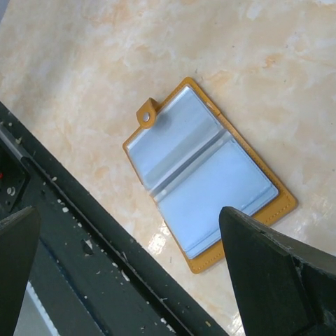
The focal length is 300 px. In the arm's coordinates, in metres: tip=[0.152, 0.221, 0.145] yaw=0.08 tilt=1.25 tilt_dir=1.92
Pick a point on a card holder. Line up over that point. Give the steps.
Card holder: at (204, 175)
Where the gripper would land: (232, 230)
Offset right in the image: about -0.016 m
Offset up in the image: about 0.048 m
Image right, in the arm's axes = (cos(yaw), sin(yaw)) = (cos(0.08), sin(0.08)) = (0.997, 0.080)
Image up, in the arm's axes = (-sin(yaw), cos(yaw)) = (-0.080, 0.997)
Move = offset right * image right + offset up * image up = -0.016 * (0.997, 0.080) + 0.048 * (-0.080, 0.997) = (-0.020, 0.047) m
Goal = tip + move = (0.152, 0.221) + (-0.020, 0.047) = (0.132, 0.268) m
Length of the move = sqrt((-0.020)^2 + 0.047^2) = 0.051 m
Lined up before the move (within 0.02 m)? 0.051 >= 0.02, so no
